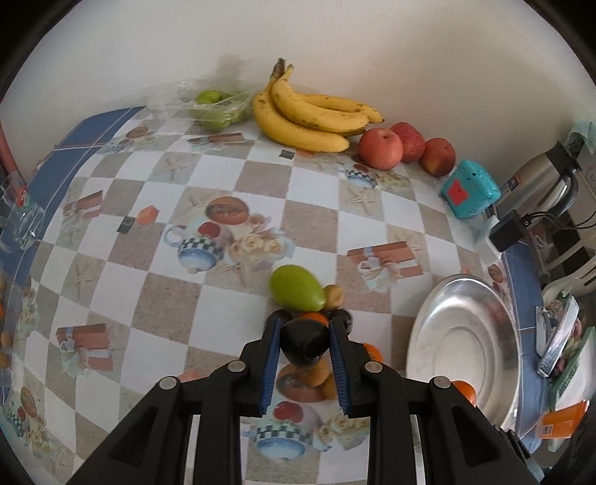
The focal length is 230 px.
Q: In this wrist-camera image, is the matte green mango at pixel (296, 287) closer to the camera than the teal box at pixel (471, 189) or farther from it?
A: closer
Q: When the teal box at pixel (471, 189) is moved to the small brown fruit at pixel (334, 294), is the motion up or down in the image?
A: down
Q: Given that the small brown fruit at pixel (334, 294) won't move, must the teal box at pixel (471, 189) go left or right to reach it?
A: left
Q: Would the matte green mango at pixel (296, 287) be narrow enough to fit between fingers spread 30 mm apart?
A: no
Q: To get to the teal box at pixel (471, 189), must the matte green mango at pixel (296, 287) move right or left in the picture?
A: right
Q: In the frame, which way do you look from the matte green mango at pixel (296, 287) to find the teal box at pixel (471, 189): down or up?
A: up
